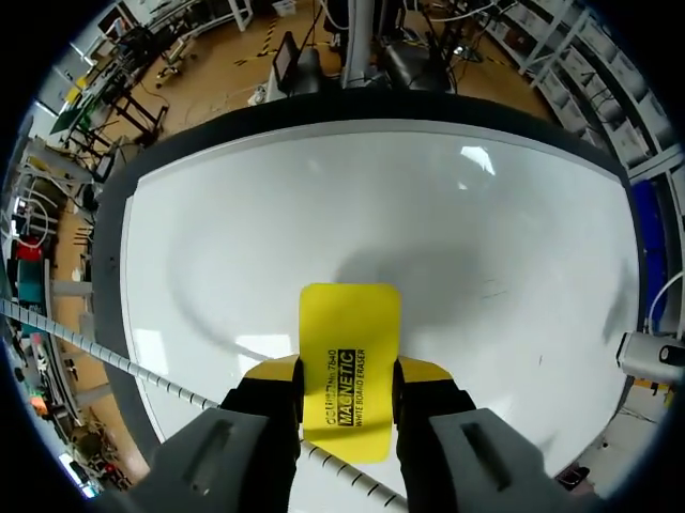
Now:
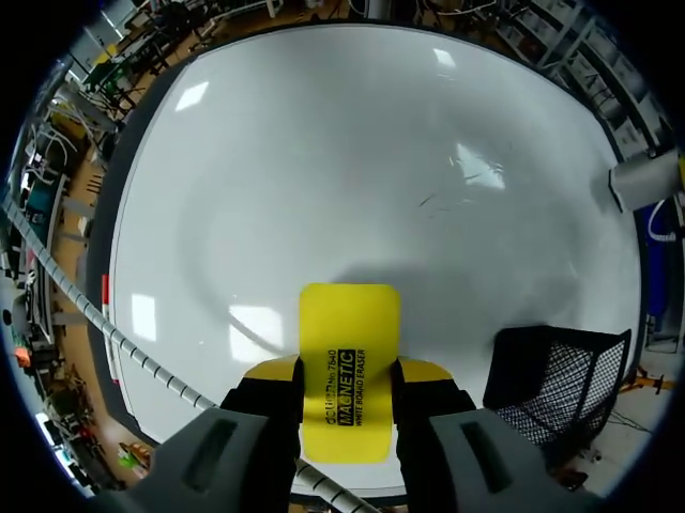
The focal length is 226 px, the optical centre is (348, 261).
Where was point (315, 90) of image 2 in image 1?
hidden
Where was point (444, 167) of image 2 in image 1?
hidden
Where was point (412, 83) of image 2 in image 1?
[463, 316]
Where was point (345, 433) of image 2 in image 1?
moved
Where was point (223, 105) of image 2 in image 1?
[214, 350]
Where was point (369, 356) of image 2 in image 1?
moved
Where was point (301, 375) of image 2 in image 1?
on the gripper
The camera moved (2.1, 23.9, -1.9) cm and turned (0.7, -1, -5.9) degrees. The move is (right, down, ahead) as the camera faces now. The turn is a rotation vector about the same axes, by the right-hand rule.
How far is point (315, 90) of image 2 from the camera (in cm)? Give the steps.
Same point in image 1: hidden, so can't triangulate
Depth ≈ 17.3 cm
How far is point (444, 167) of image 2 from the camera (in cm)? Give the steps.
Same point in image 1: hidden, so can't triangulate
Depth ≈ 16.0 cm
